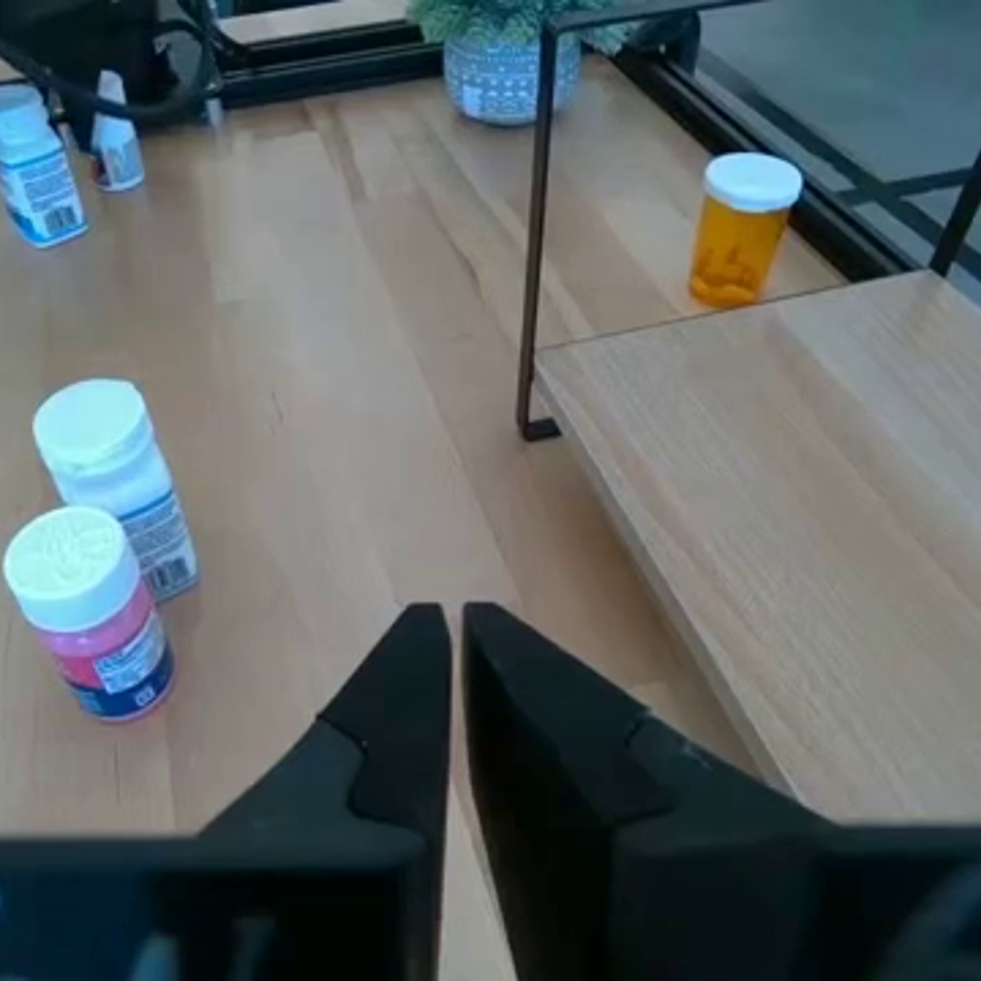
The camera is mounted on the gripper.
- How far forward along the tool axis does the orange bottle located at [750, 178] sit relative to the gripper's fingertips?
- Looks like 35.4 cm.
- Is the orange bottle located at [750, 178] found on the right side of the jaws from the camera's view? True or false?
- true
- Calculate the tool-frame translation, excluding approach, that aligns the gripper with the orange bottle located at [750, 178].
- It's 16.7 cm to the right and 4.7 cm up.
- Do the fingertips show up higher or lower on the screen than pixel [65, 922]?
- The fingertips are higher in the photo.
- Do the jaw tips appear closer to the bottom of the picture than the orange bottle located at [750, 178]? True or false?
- True.
